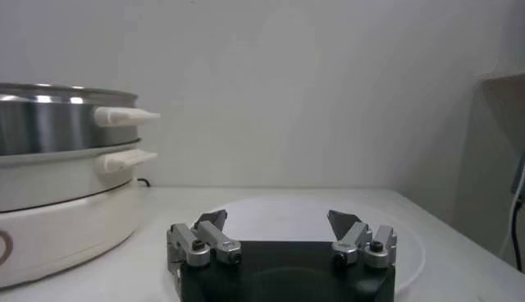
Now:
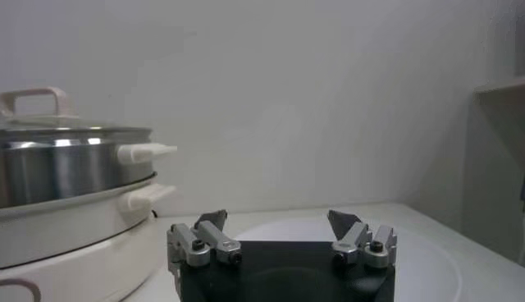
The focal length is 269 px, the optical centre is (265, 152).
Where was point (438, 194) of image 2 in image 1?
[431, 183]
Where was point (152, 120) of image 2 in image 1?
[148, 90]
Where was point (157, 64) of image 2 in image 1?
[156, 33]
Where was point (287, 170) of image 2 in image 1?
[280, 149]
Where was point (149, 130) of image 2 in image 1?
[135, 97]
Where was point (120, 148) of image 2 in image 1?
[97, 109]
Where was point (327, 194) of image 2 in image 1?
[318, 175]
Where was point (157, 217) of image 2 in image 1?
[147, 187]
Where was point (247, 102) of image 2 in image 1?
[243, 77]
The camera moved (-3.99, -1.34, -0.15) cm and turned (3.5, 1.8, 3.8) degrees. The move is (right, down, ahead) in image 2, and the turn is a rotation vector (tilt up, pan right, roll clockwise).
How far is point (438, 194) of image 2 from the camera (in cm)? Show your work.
Same point in image 1: (431, 183)
Lens distortion: small
Without the rotation = (431, 183) rotated by (-3.5, -1.8, -3.8) degrees = (423, 188)
Parallax in x = 423 - 438 = -15 px
Pixels from centre = 423 - 265 = 158 px
Depth = (focal length * move right - pixels from centre * move ahead) / parallax = (269 * (-3.99) - 158 * (-0.15)) / (-15) = (-1073.31 - (-23.7)) / (-15) = -1049.61 / (-15) = 70.0 cm
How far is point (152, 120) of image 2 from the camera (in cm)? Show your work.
Same point in image 1: (148, 90)
Lens distortion: small
Without the rotation = (148, 90) rotated by (-3.5, -1.8, -3.8) degrees = (136, 114)
Parallax in x = 136 - 152 = -16 px
Pixels from centre = 136 - 265 = -129 px
Depth = (focal length * move right - pixels from centre * move ahead) / parallax = (269 * (-3.99) - (-129) * (-0.15)) / (-16) = (-1073.31 - 19.35) / (-16) = -1092.66 / (-16) = 68.3 cm
